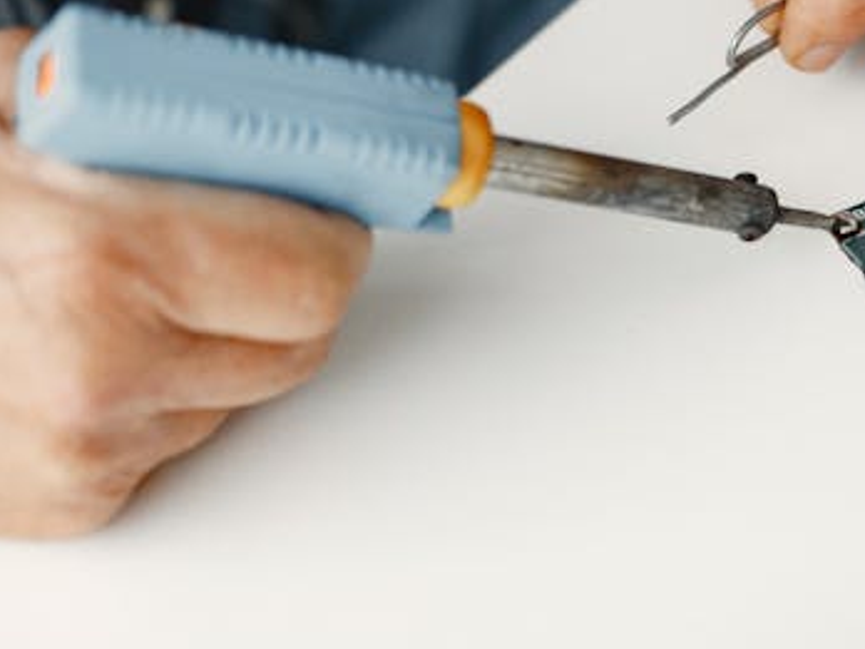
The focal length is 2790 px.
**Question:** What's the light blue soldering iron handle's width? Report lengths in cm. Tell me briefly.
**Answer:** Something like 2.9 cm.

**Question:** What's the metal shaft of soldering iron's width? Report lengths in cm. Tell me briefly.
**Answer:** Something like 1.1 cm.

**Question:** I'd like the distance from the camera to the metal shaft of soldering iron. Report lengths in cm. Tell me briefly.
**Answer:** Around 62.5 cm.

